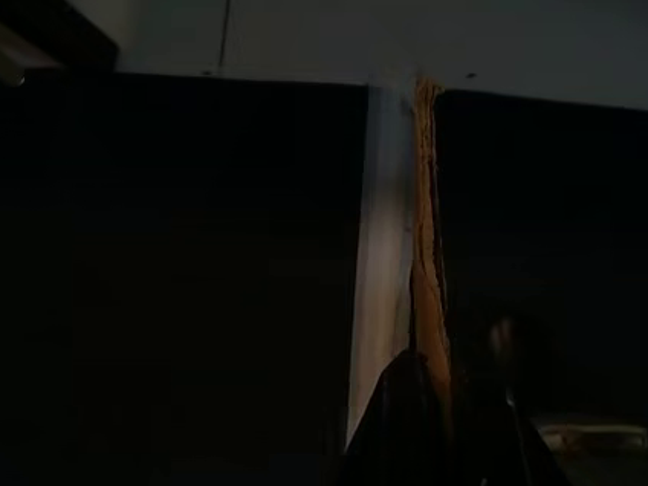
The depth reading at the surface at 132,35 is 75.8 centimetres.
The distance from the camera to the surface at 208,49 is 74.1 centimetres.
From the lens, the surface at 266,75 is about 72.5 centimetres away.
